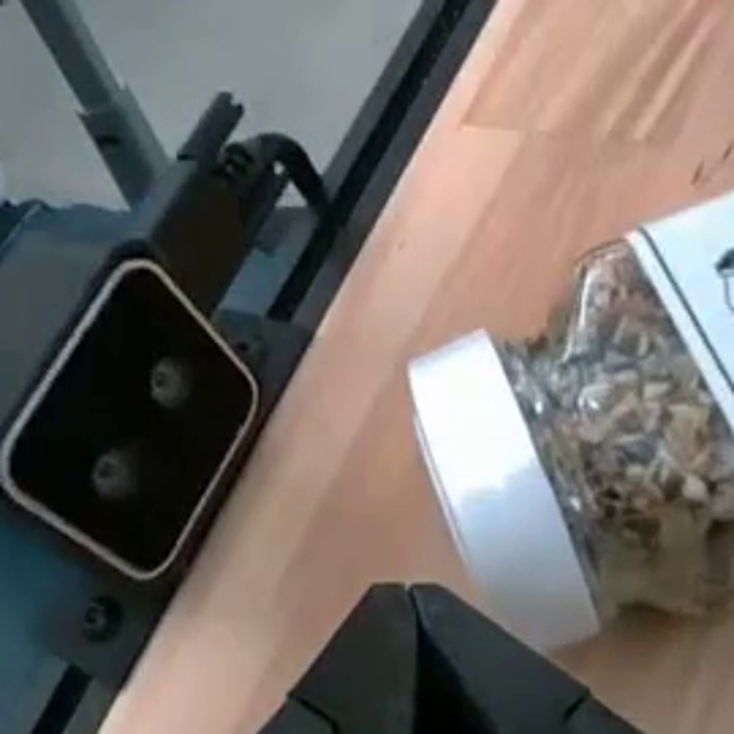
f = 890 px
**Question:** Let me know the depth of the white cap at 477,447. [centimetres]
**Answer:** 10.9 cm

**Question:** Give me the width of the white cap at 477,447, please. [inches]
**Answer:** 0.5 in

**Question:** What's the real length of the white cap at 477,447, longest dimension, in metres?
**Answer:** 0.042 m

